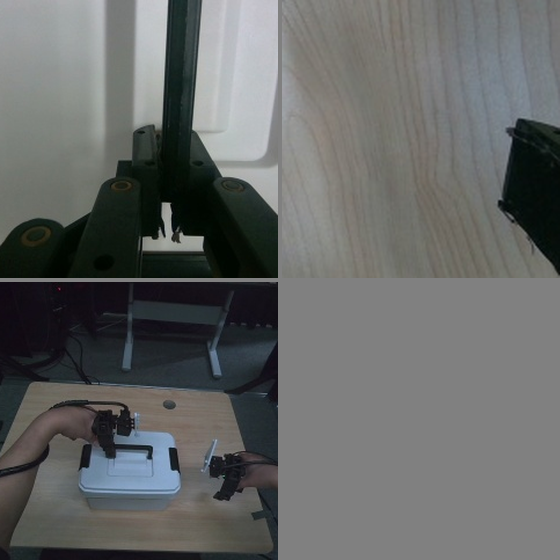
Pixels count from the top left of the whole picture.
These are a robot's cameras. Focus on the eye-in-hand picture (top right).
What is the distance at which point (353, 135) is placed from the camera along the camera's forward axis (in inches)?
6.61

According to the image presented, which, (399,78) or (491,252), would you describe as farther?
(491,252)

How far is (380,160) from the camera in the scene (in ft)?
0.574

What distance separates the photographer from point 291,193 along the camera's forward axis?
170 millimetres

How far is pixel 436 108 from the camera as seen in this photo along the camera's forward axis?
17.3cm

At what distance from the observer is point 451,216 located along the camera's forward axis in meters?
0.194

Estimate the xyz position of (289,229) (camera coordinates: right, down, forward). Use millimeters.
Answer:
(-62, 43, 176)

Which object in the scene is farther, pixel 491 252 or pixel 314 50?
pixel 491 252

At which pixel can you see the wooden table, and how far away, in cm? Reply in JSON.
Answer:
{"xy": [355, 45], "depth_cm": 15.5}

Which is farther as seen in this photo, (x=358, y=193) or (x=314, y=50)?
(x=358, y=193)

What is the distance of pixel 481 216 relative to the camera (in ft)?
0.649

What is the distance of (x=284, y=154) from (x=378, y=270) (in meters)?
0.076

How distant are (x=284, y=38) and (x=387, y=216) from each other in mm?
95

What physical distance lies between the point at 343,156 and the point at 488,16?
8.4 centimetres

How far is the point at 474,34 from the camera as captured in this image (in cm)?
16.6

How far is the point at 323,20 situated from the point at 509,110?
9.0 centimetres

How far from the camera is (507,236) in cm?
20.5

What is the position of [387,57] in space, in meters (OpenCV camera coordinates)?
(-0.014, -0.034, 0.160)
